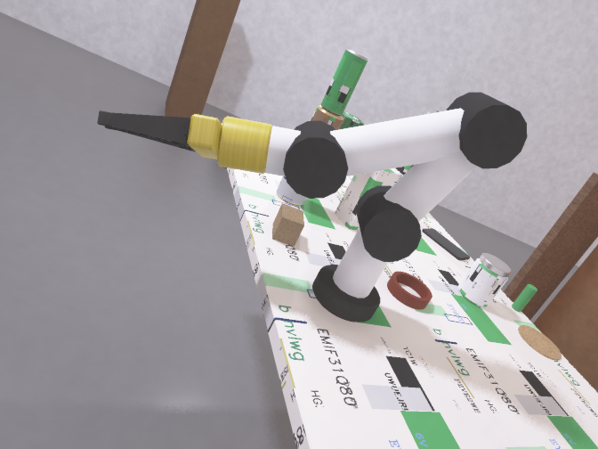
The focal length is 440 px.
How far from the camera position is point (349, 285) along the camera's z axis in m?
0.72

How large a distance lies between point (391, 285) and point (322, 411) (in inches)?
15.14

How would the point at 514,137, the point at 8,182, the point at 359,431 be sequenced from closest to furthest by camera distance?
the point at 359,431 < the point at 514,137 < the point at 8,182

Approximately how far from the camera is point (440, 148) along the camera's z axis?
0.62 metres

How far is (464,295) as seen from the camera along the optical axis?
991mm

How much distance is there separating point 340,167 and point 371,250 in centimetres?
14.5

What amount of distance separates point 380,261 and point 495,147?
9.64 inches

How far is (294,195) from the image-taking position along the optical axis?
3.383ft

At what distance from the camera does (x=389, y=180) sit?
1.03 meters

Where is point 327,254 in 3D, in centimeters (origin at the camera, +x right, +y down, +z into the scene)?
(6.2, 6.2, 90.3)

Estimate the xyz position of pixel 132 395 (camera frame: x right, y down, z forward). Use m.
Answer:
(-0.483, 0.500, 1.323)

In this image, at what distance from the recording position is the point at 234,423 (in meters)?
1.37

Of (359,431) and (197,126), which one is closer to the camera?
(359,431)

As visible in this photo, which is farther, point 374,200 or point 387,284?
point 387,284

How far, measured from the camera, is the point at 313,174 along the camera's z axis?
0.62 metres

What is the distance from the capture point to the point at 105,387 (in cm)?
131.5

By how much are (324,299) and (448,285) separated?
0.43m

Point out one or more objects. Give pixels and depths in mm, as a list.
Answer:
- can (343, 82): 924 mm
- phone (446, 244): 1241 mm
- cylinder (524, 297): 1041 mm
- box (287, 224): 848 mm
